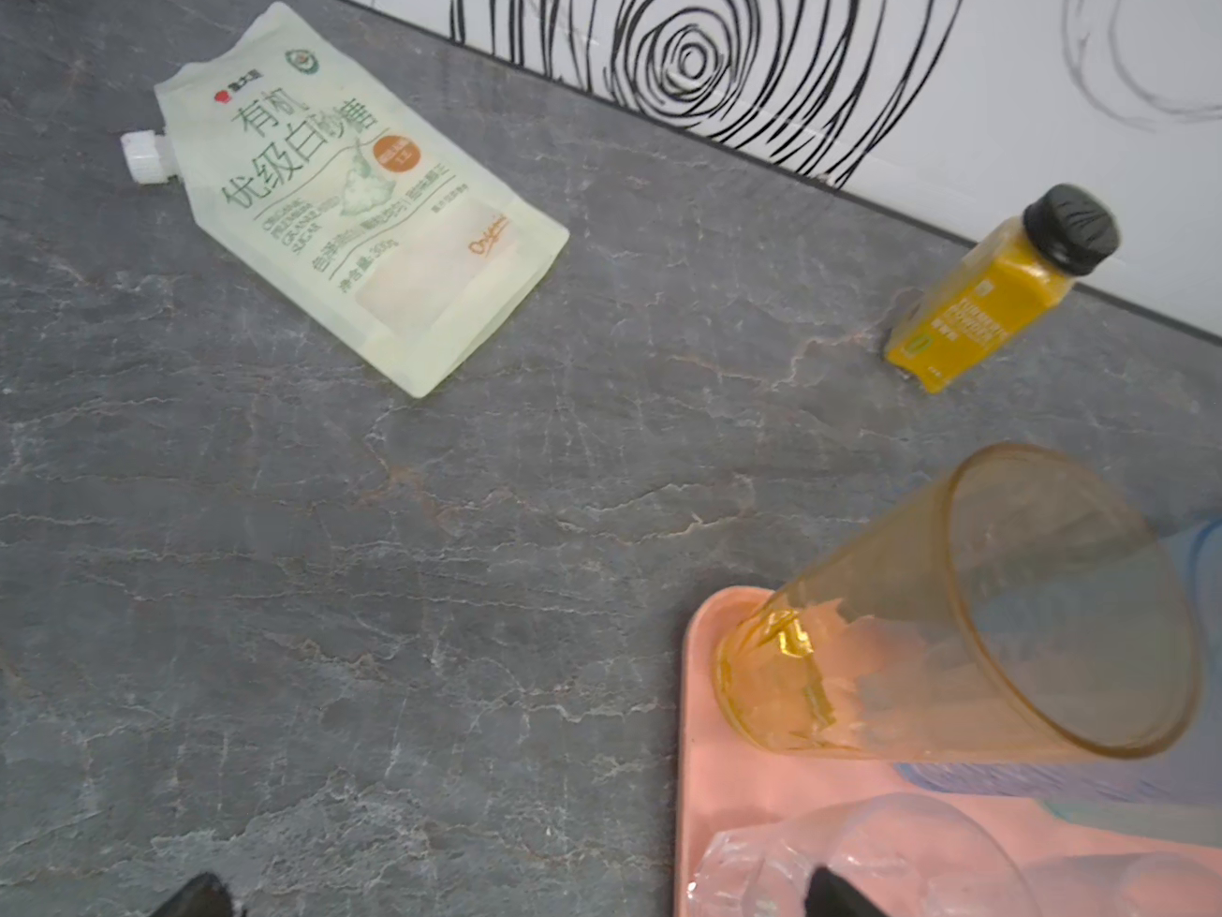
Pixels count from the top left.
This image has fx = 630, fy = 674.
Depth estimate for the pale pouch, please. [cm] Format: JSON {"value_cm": 32.1}
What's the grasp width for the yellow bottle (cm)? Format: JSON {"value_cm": 4.6}
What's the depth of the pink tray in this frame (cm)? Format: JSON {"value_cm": 27.6}
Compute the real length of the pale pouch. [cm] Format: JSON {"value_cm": 20.8}
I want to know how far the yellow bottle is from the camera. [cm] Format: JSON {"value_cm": 30.6}
